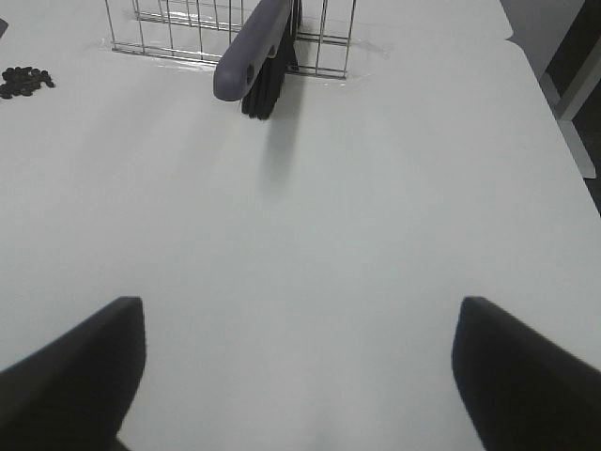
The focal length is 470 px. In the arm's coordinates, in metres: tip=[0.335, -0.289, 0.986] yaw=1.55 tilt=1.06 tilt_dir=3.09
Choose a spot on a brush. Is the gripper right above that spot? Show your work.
Brush: pixel (258, 56)
Where the gripper would land: below the picture
Error right in the picture ≈ -0.024 m
Error up in the picture ≈ 0.297 m
Picture right, in the arm's axes = (cos(yaw), sin(yaw)) = (cos(1.55), sin(1.55)) = (0.021, 1.000)
Picture up, in the arm's axes = (-sin(yaw), cos(yaw)) = (-1.000, 0.021)
Move = error right · picture right + error up · picture up = -0.024 · (0.021, 1.000) + 0.297 · (-1.000, 0.021) = (-0.298, -0.018) m
Target = tip + move = (0.335, -0.289) + (-0.298, -0.018) = (0.037, -0.307) m
Length of the move = √((-0.298)² + (-0.018)²) = 0.299 m
Lined up (within 0.02 m)? 0.299 ≥ 0.02, so no
